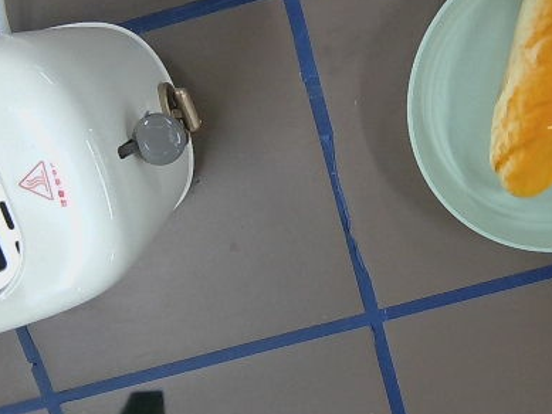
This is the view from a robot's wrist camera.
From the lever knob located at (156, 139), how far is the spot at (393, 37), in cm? 19.2 cm
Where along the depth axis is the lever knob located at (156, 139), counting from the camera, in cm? 30.2 cm
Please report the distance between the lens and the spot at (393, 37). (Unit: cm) 41.9 cm
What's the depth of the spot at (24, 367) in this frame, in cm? 49.9 cm
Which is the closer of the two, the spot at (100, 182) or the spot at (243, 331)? the spot at (100, 182)
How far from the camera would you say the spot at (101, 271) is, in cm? 30.3 cm
